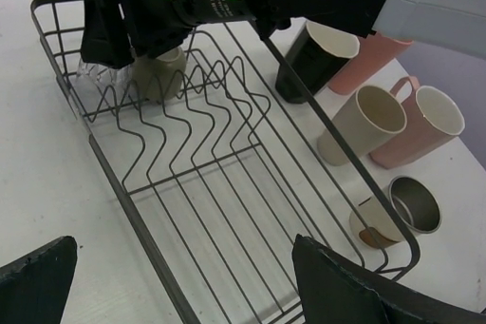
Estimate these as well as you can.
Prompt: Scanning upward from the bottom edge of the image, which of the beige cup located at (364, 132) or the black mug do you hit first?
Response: The beige cup

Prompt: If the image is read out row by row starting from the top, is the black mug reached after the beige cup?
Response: No

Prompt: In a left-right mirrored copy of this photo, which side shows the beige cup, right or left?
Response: Left

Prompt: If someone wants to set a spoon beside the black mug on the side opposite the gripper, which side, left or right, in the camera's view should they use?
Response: Right

